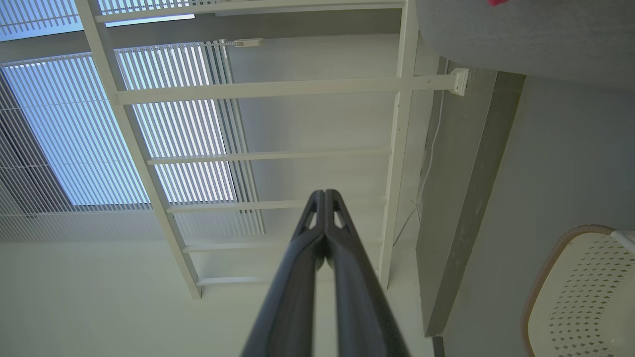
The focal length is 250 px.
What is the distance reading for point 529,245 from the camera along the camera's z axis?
1.747 ft

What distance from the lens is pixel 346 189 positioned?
1112mm

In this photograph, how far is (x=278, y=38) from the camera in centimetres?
82.3

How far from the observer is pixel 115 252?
1.183 metres

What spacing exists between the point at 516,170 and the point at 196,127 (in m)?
0.998

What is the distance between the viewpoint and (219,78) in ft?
2.715

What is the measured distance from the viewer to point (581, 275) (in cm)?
39.4

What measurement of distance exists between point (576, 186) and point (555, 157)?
0.065 meters

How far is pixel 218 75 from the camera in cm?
82.3

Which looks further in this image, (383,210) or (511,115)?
(383,210)

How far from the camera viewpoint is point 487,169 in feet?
2.112

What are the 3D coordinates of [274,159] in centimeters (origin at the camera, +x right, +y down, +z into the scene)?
(-19.0, -8.0, 105.2)

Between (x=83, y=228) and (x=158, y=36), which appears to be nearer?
(x=158, y=36)

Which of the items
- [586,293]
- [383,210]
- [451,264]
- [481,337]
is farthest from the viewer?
[383,210]

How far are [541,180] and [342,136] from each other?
65.8cm

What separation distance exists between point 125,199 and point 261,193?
2.138 feet

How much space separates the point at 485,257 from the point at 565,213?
0.278 m

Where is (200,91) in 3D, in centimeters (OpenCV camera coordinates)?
(-32.2, -23.5, 65.4)

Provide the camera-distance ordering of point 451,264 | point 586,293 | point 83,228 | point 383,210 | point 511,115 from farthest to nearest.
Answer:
point 83,228
point 383,210
point 451,264
point 511,115
point 586,293

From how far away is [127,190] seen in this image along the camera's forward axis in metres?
1.093

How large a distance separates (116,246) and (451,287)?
1.553 meters

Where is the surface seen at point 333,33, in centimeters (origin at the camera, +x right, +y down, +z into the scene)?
(5.0, -47.1, 78.3)

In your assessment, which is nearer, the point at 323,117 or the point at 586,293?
the point at 586,293
